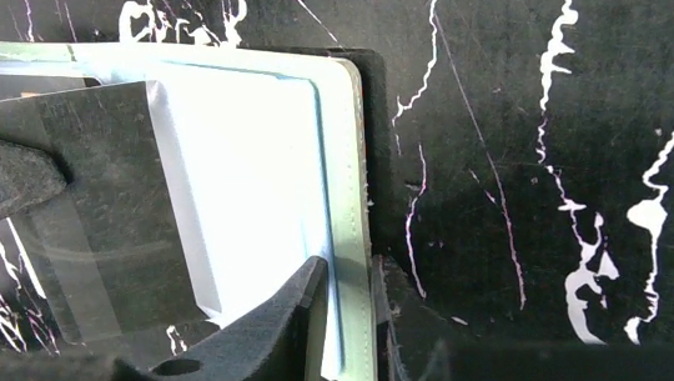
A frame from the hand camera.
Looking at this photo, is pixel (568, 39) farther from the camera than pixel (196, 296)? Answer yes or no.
No
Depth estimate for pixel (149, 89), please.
16.2 centimetres from the camera.
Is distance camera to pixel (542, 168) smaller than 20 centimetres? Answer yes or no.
Yes
